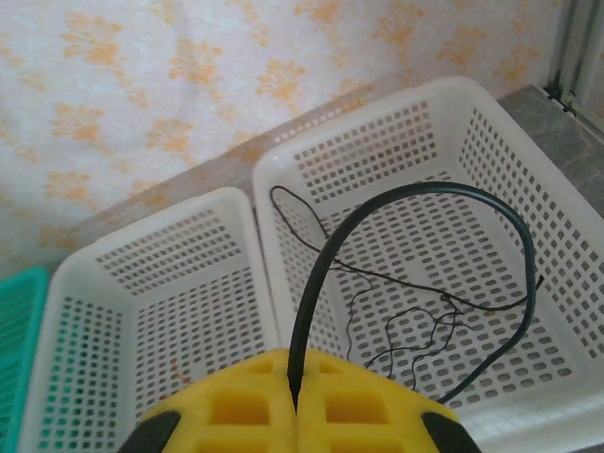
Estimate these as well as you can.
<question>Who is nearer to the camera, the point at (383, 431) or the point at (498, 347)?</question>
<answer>The point at (383, 431)</answer>
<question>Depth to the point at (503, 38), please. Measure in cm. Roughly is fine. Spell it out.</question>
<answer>Forty-seven centimetres</answer>
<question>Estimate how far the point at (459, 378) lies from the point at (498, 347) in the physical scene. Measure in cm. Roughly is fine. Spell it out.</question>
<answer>Five centimetres</answer>
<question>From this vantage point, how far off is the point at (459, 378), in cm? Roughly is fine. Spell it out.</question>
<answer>Thirty-six centimetres</answer>
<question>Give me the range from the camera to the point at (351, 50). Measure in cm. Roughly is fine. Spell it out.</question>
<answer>Forty-three centimetres</answer>
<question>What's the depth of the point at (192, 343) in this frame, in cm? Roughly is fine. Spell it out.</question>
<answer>Forty-seven centimetres</answer>
